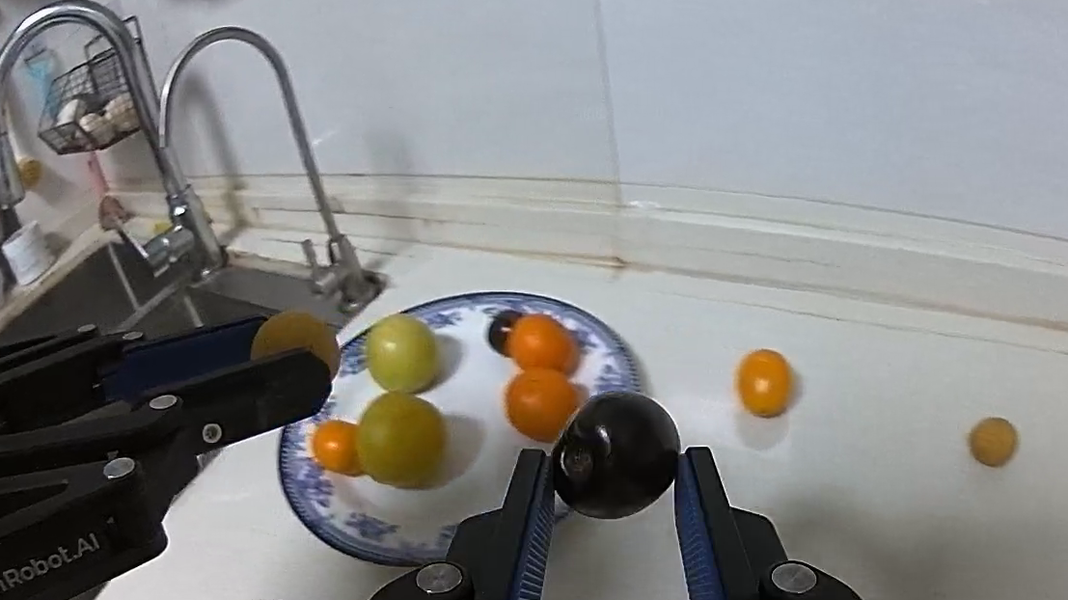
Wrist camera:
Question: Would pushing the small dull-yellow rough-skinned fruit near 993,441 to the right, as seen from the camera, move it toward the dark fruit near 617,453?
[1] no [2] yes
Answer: [1]

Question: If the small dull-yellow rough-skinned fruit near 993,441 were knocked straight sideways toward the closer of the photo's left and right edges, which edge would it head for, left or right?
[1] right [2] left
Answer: [1]

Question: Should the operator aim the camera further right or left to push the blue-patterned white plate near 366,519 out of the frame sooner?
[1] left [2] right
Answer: [2]

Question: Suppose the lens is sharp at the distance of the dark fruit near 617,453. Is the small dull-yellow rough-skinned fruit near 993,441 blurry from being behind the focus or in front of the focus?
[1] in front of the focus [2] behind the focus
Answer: [2]

